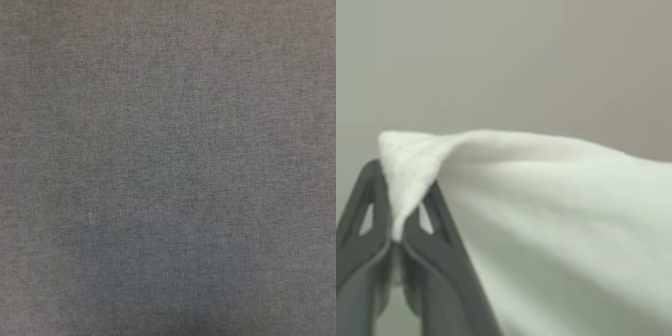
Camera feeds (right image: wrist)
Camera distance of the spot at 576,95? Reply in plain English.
It's roughly 29.4 cm from the lens.
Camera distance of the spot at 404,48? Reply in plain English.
It's roughly 26.4 cm from the lens.
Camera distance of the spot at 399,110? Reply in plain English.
It's roughly 28.4 cm from the lens.
